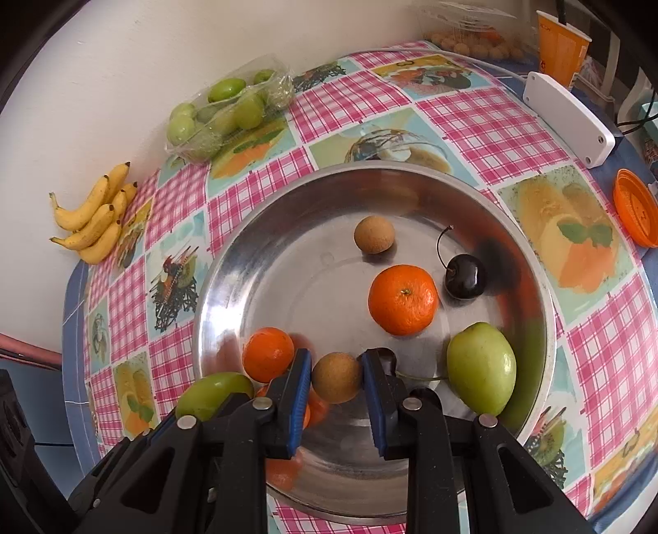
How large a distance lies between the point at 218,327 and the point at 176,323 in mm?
86

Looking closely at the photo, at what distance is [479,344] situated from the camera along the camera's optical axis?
110 mm

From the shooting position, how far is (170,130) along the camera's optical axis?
0.229 metres

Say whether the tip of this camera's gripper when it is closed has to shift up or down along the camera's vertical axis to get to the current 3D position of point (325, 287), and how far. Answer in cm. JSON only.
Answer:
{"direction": "up", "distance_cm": 3.8}

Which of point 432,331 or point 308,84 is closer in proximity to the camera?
point 432,331

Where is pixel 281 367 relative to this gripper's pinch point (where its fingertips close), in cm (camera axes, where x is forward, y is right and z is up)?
(1.9, -3.4, -1.2)

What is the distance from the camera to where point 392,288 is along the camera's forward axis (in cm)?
13.1

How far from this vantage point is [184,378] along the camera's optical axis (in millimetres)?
201

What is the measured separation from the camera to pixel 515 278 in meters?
0.123

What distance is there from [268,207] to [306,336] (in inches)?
3.83

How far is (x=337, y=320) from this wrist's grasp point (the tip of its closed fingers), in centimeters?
4.5

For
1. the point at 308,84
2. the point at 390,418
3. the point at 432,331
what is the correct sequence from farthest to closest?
1. the point at 308,84
2. the point at 432,331
3. the point at 390,418

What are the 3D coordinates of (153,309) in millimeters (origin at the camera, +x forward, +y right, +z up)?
(240, -211, -23)

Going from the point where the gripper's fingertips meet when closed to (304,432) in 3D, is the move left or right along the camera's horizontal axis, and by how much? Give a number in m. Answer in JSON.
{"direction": "left", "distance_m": 0.022}

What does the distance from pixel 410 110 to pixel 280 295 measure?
221 millimetres

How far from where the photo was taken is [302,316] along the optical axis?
17.9cm

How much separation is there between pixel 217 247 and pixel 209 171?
0.126 m

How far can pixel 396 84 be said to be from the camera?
217 mm

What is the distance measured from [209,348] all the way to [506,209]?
24.7 centimetres

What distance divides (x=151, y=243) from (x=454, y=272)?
1.131 feet

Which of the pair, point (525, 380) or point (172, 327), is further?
point (172, 327)

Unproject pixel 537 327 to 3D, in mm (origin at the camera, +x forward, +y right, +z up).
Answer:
(106, 113, -21)

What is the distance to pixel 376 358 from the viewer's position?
0.370 ft

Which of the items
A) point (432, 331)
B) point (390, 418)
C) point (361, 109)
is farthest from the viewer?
point (361, 109)

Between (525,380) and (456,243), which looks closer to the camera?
(525,380)

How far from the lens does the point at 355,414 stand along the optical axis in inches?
5.94

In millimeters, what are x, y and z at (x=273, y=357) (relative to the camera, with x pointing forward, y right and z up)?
(147, -37, -41)
